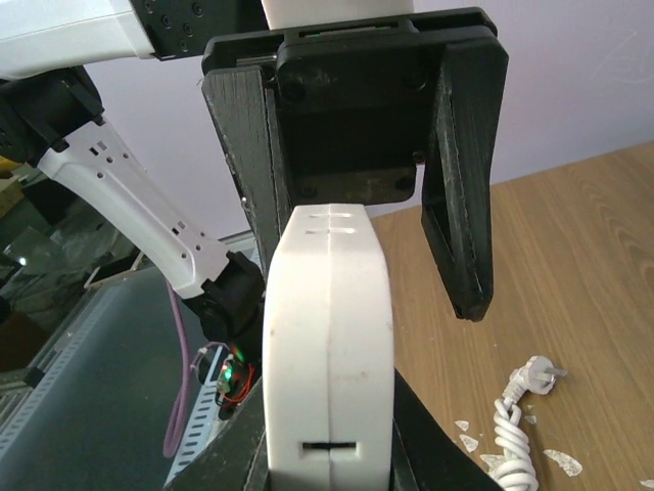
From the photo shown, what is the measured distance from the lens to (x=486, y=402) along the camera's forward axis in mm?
374

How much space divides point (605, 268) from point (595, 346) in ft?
0.340

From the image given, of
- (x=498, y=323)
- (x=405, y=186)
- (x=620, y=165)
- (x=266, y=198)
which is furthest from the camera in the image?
(x=620, y=165)

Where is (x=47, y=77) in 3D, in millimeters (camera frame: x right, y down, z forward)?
(-237, -143, 334)

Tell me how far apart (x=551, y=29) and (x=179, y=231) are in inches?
21.61

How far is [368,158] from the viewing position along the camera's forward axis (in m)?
0.147

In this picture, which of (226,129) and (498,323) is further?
(498,323)

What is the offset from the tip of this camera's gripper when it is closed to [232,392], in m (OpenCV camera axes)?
(-0.118, 0.144, 0.392)

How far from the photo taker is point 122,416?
55.5 centimetres

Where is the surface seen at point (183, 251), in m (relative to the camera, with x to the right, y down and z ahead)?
(-0.152, 0.004, 0.418)

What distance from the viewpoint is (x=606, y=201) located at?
0.504m

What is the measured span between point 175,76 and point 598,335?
0.665m

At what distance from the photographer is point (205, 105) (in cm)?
65.7

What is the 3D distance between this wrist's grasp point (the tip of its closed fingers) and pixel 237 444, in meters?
0.040

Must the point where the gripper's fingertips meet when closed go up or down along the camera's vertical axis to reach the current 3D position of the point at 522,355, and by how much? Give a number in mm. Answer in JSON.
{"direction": "down", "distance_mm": 75}

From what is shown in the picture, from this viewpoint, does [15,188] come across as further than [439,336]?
Yes

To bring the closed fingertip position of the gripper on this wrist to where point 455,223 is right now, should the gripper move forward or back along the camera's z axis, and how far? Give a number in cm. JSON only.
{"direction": "forward", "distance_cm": 1.8}

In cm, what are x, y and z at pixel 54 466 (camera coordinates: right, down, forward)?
(-36.9, 29.5, 53.2)

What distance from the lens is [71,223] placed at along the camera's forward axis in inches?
133.40

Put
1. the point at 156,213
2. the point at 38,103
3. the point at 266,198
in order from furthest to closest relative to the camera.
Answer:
the point at 156,213 → the point at 38,103 → the point at 266,198

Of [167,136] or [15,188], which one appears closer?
[167,136]

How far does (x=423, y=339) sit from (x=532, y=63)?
422 mm

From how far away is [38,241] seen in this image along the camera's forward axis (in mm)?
2918

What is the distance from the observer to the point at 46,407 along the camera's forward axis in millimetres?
643

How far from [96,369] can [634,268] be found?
0.778m

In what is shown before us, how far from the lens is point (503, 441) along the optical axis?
316 millimetres

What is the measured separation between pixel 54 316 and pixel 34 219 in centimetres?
140.4
